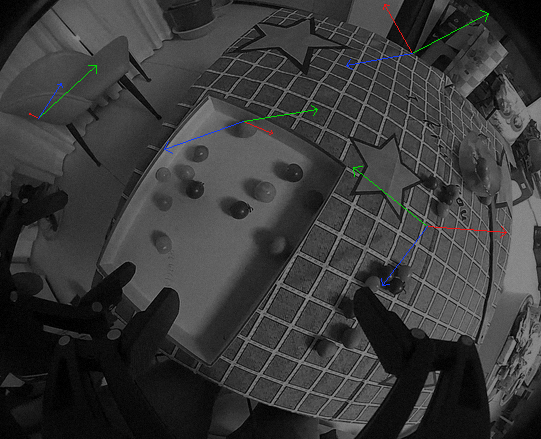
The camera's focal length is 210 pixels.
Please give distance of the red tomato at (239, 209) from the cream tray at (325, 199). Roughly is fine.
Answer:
97mm.
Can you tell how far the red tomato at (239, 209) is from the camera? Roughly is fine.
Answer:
232mm.
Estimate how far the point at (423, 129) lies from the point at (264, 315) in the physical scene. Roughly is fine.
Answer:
398mm.
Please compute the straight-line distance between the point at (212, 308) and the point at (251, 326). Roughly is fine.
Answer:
54mm.
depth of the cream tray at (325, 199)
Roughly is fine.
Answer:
226mm.
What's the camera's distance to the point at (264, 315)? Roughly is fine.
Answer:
242mm.
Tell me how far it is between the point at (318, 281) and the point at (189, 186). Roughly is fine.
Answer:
194mm.
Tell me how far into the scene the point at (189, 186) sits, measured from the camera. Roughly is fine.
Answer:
236mm.
